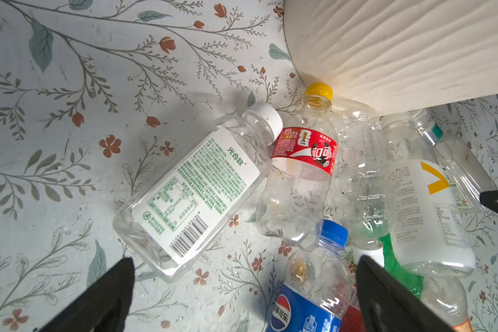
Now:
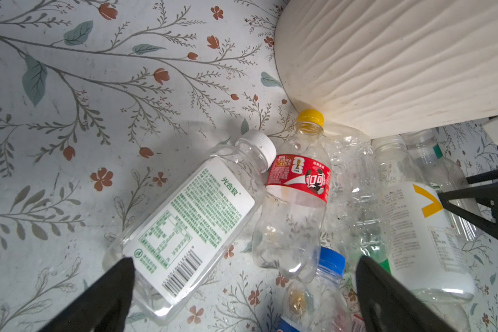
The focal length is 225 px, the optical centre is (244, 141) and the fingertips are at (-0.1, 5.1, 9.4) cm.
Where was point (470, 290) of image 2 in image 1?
[471, 264]
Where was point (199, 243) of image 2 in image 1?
[205, 209]
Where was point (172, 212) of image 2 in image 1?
[179, 179]
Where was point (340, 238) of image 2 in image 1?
[343, 212]
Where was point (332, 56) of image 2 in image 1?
[343, 25]
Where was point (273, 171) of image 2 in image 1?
[279, 144]
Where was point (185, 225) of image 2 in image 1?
[191, 191]
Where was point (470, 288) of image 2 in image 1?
[470, 262]
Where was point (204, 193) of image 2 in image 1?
[210, 162]
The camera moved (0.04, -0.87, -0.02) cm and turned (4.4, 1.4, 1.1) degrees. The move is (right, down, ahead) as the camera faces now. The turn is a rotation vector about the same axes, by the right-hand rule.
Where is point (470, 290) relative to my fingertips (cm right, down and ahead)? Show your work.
Same point in image 1: (471, 264)
Lens distortion: small
Corrected for the turn = (471, 264) rotated by (-4.4, -1.4, -1.1) degrees = (473, 280)
Shift in y = 280 − 290 = -10 px
Pixels from centre = 280 − 141 = 139 px
Depth = (focal length × move down − pixels from centre × move ahead) ÷ shift = (225 × (-0.87) − 139 × (-0.02)) ÷ (-10) = (-195.75 − (-2.78)) ÷ (-10) = -192.97 ÷ (-10) = 19.3 cm
Right of the camera ≈ 19.5 cm
Down from the camera ≈ 12.0 cm
From the fingertips = (right, down, depth) − fingertips = (19.5, 12.0, 19.3) − (-0.1, 5.1, 9.4) = (19.6, 6.9, 9.9) cm
Between the fingers? no
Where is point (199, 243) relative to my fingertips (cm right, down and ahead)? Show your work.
Same point in image 1: (205, 209)
Lens distortion: small, but non-square pixels can throw off triangulation
Depth ≈ 17.3 cm
Right of the camera ≈ -3.5 cm
Down from the camera ≈ 7.3 cm
From the fingertips = (right, down, depth) − fingertips = (-3.5, 7.3, 17.3) − (-0.1, 5.1, 9.4) = (-3.4, 2.2, 7.9) cm
Between the fingers? no
